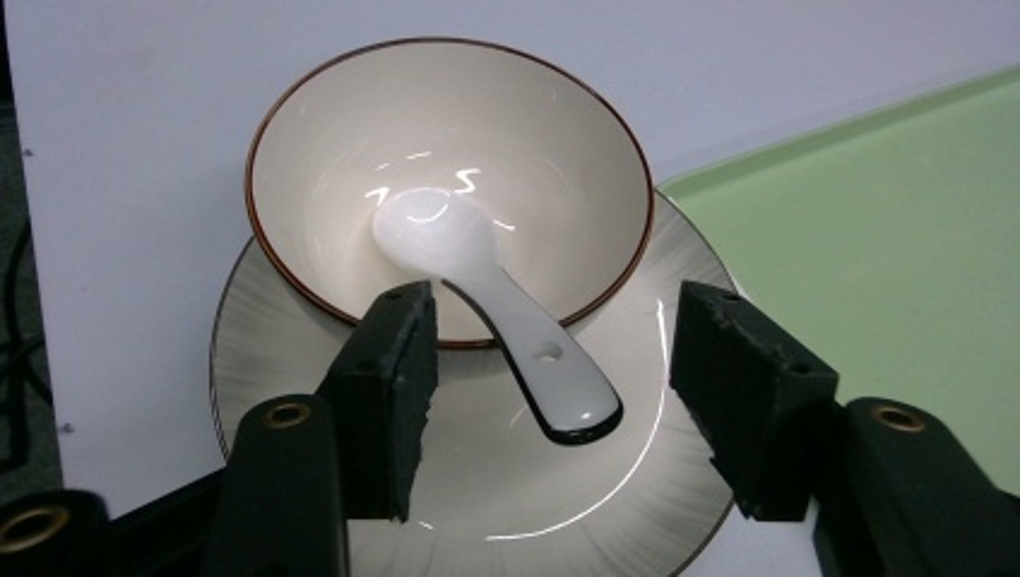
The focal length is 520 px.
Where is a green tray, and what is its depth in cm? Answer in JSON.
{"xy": [860, 222], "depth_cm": 27.0}
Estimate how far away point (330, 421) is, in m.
0.066
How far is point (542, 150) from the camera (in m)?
0.188
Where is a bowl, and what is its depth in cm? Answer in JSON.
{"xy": [443, 114], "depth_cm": 18.7}
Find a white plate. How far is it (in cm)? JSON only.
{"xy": [530, 508], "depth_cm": 17.1}
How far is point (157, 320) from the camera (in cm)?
19.0
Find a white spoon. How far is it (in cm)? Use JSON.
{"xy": [434, 234], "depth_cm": 19.7}
